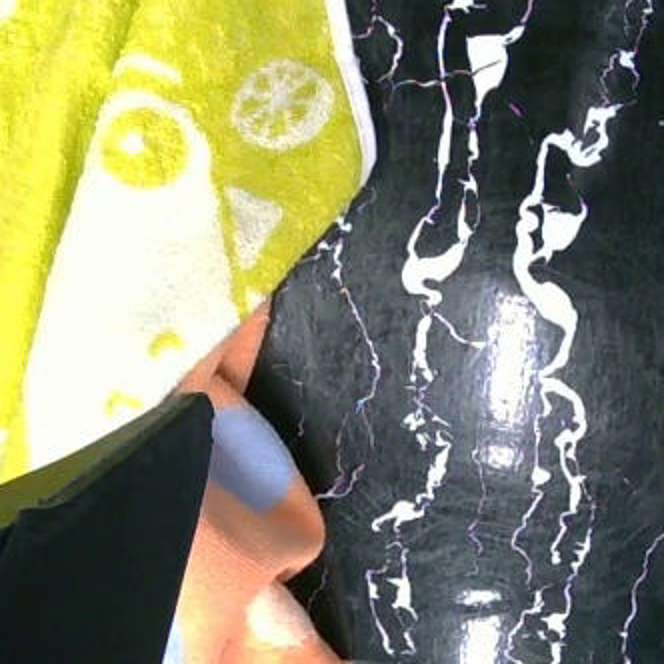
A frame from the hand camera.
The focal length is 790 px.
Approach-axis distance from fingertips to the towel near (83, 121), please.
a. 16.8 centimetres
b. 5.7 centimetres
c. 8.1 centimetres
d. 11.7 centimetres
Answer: d. 11.7 centimetres
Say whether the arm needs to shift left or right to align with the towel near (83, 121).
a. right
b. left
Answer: b. left
